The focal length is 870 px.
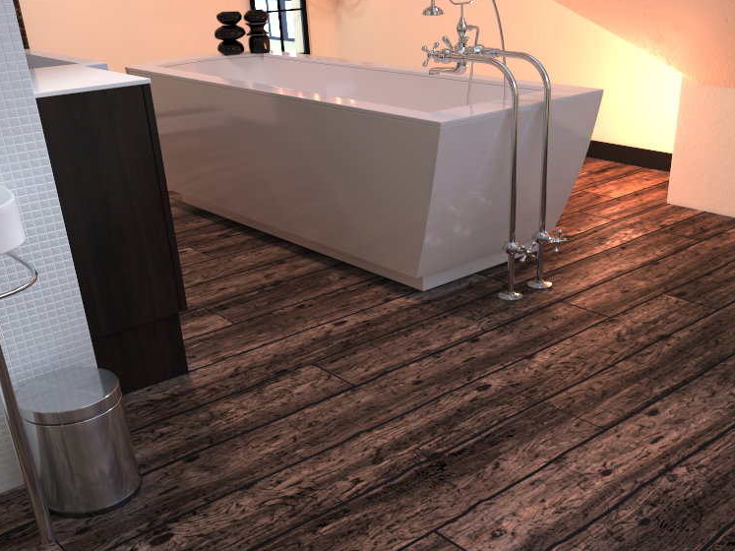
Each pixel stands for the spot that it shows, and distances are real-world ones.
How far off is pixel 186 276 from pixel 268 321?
0.58m

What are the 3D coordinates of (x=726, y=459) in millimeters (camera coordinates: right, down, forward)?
(862, 440, 2038)

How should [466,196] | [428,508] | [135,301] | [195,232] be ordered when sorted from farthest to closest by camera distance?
[195,232] > [466,196] > [135,301] > [428,508]

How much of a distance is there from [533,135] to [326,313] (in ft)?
3.03

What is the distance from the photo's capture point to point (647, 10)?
141 inches

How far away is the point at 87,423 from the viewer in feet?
6.11

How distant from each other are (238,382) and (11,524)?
0.76 metres

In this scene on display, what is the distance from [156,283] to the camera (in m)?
2.43

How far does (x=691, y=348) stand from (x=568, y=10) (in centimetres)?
280

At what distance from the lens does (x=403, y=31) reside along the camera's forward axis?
5894 millimetres

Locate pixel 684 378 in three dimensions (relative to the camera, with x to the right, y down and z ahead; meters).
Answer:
(0.90, 0.29, 2.42)

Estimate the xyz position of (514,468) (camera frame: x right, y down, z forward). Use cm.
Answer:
(35, 46, 205)

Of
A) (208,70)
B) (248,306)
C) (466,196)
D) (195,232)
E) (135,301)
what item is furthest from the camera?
(208,70)

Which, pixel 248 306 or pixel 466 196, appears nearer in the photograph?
pixel 466 196

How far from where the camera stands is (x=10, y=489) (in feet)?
6.80

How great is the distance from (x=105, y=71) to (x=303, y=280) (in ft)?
3.71

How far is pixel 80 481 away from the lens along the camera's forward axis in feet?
6.27

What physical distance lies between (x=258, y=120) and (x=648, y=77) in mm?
2256

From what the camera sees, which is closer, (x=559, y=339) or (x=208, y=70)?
(x=559, y=339)

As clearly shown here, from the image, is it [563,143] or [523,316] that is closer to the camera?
[523,316]

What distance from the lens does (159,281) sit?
96.0 inches

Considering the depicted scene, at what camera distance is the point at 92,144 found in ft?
7.25

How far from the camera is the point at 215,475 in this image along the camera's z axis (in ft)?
6.84
